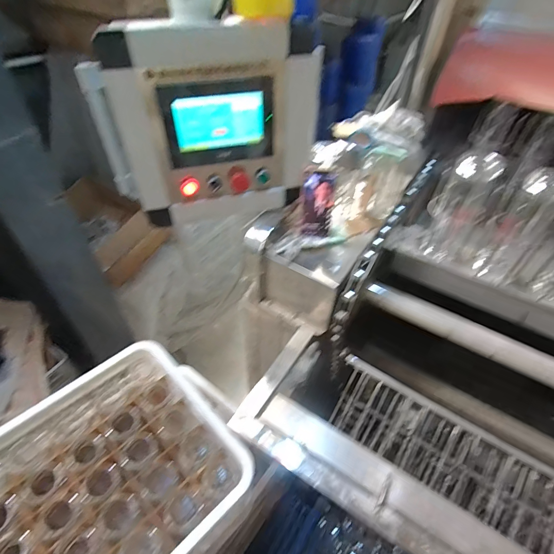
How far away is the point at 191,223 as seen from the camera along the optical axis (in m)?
1.678

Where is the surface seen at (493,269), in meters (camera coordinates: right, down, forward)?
(0.459, -0.017, 0.711)

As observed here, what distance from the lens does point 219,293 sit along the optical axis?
2.130 m

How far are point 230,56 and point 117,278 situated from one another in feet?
3.899

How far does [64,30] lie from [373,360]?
1.734 m

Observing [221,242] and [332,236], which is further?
[221,242]

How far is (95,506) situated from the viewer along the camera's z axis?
2.057ft

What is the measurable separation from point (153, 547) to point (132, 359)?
0.384 m

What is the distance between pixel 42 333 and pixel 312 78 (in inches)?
58.62

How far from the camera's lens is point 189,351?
1938 millimetres

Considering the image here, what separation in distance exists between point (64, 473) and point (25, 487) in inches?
2.60

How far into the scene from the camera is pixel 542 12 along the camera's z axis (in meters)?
0.920

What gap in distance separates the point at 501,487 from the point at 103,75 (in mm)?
1121

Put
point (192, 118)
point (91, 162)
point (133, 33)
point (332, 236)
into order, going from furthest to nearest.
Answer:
point (91, 162), point (332, 236), point (192, 118), point (133, 33)

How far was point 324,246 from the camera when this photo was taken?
78.2 cm

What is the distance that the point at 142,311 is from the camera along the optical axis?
5.102 feet

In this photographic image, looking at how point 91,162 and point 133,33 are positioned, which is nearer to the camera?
point 133,33

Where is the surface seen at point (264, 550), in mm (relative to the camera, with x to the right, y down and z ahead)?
(-45, 974, 1197)

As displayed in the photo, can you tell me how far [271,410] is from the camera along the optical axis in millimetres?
692

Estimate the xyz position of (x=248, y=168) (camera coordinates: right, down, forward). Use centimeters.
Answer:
(-5.9, -22.8, 70.2)

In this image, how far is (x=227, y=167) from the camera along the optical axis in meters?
0.692

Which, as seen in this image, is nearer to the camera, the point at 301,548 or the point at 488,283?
the point at 488,283

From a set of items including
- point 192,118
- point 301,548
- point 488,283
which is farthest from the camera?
point 301,548
